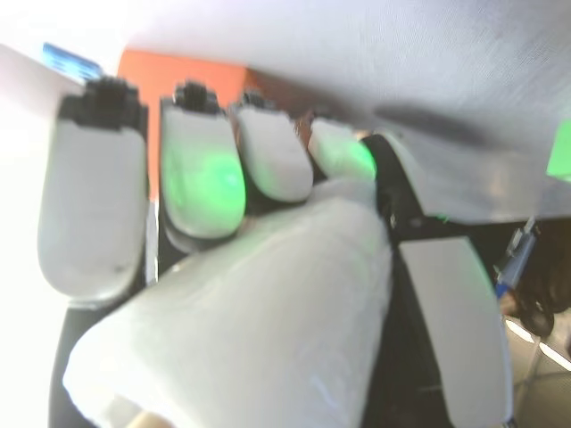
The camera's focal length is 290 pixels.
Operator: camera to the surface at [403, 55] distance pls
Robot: Approximately 12.2 cm.
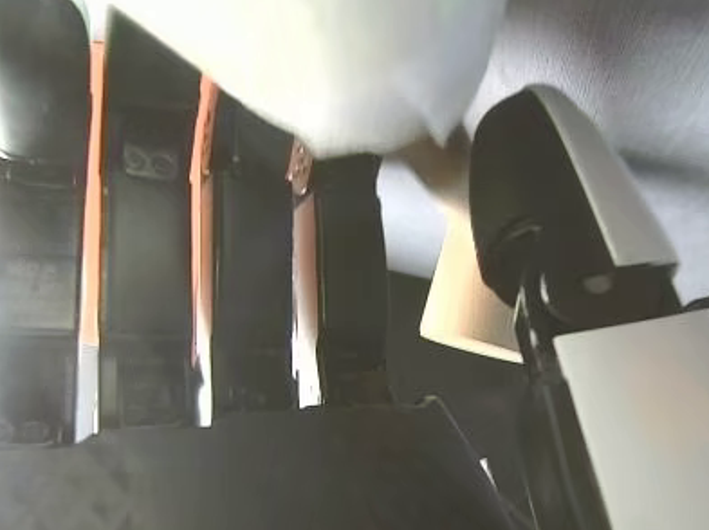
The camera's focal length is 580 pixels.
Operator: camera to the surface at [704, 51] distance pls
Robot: Approximately 11.2 cm.
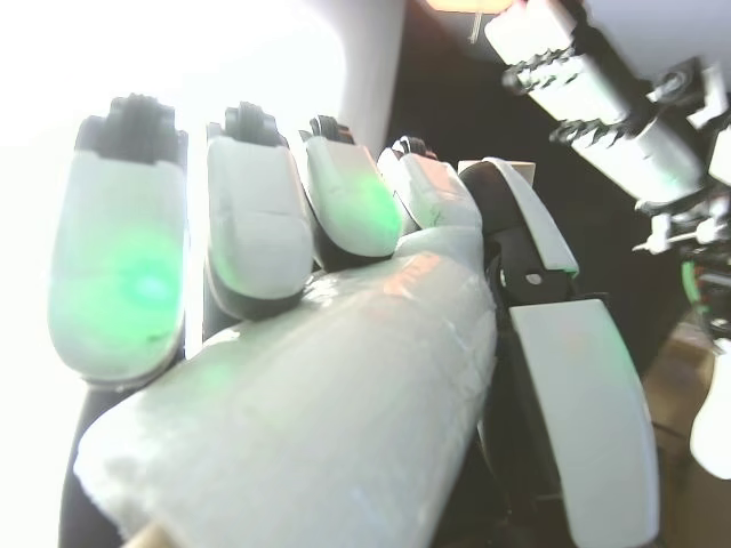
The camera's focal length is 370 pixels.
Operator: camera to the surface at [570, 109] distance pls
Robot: Approximately 25.3 cm.
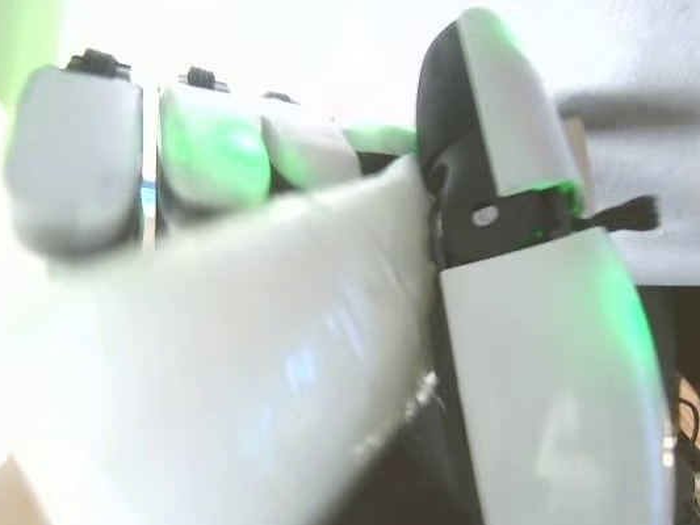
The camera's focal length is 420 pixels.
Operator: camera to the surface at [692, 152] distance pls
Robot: Approximately 19.9 cm.
